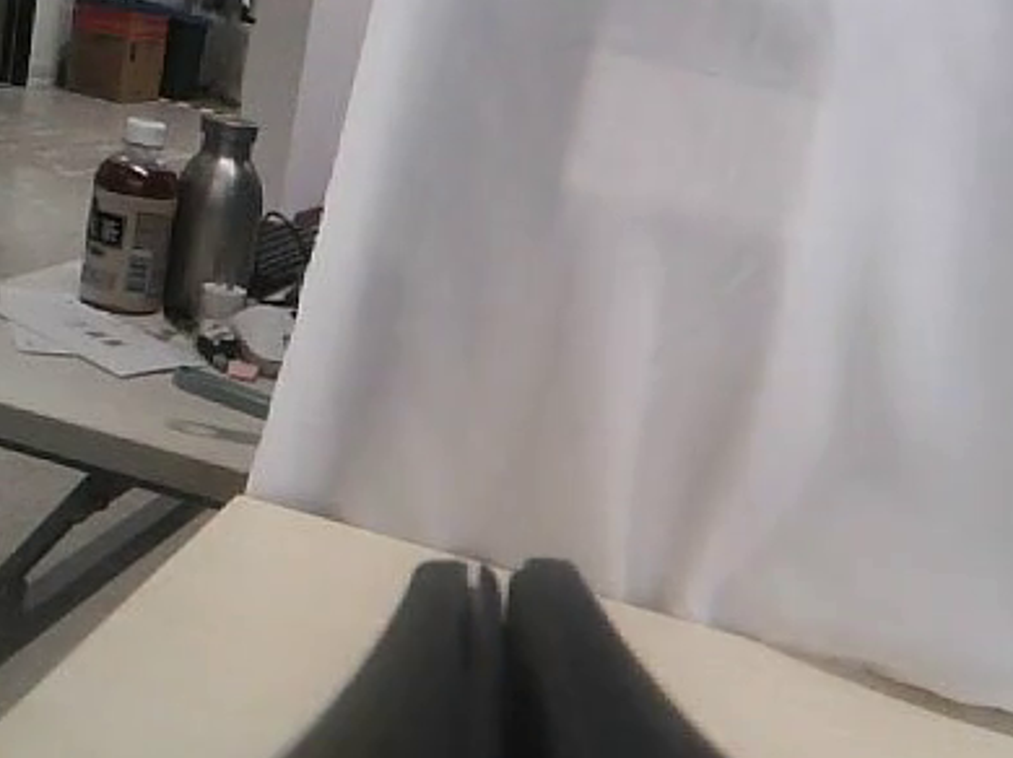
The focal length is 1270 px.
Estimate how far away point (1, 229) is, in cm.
377.6
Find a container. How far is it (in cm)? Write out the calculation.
Position in the image: (133, 206)
Edge pixels: (118, 309), (146, 121)
Apparent size = √((146 - 118)² + (309 - 121)²) = 190 px
True size ≈ 15.5 cm
Distance from the camera = focal length × true size / apparent size = 1270 × 15.5 / 190 = 103.6 cm
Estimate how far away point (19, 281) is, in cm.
106.2
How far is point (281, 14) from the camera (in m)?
3.22
